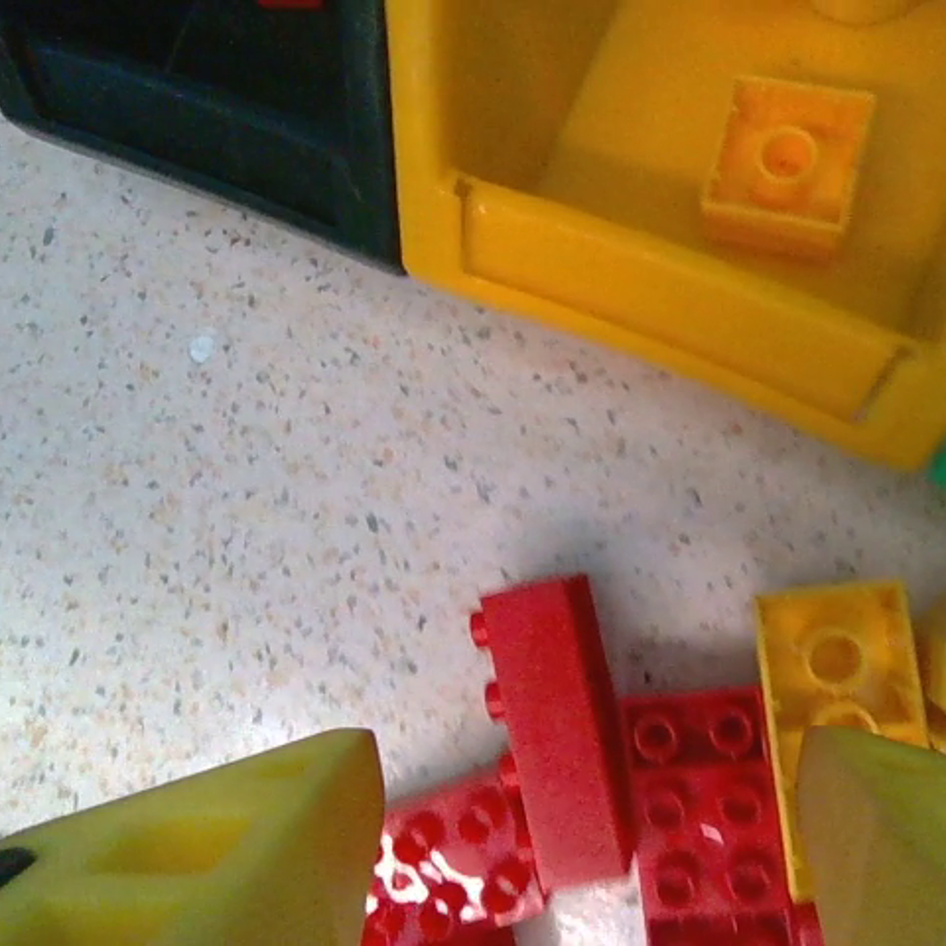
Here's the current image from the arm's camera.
Is the red lego @ 554,700 narrow enough for gripper fingers that max out at 2 inches? (yes/no)
yes
Considering only the image's vertical axis, to reach the red lego @ 554,700, which way does the yellow bin @ 576,138 need to move?
down
